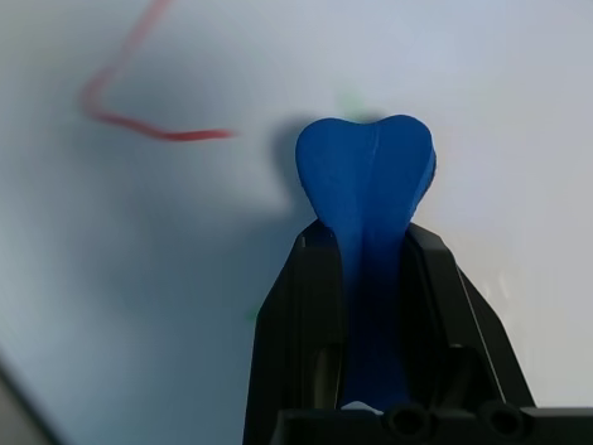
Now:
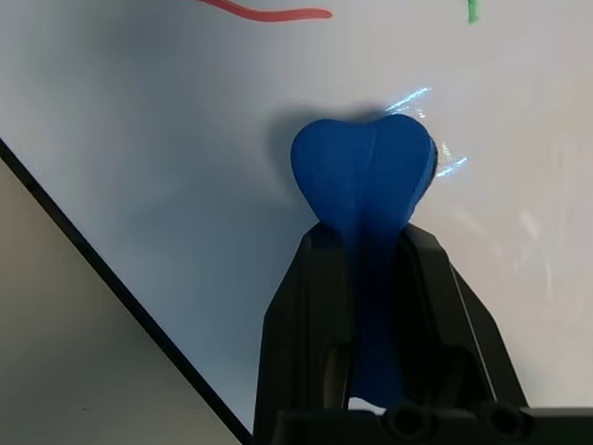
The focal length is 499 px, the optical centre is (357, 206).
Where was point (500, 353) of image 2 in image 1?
on the gripper
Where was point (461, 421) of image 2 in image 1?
on the gripper
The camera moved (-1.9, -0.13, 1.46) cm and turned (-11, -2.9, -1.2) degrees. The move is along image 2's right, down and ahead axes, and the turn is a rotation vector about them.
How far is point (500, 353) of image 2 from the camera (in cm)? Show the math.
Same point in image 1: it moves with the camera, so can't triangulate
Depth ≈ 8.8 cm
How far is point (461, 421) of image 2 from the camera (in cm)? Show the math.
Same point in image 1: it moves with the camera, so can't triangulate
Depth ≈ 6.6 cm
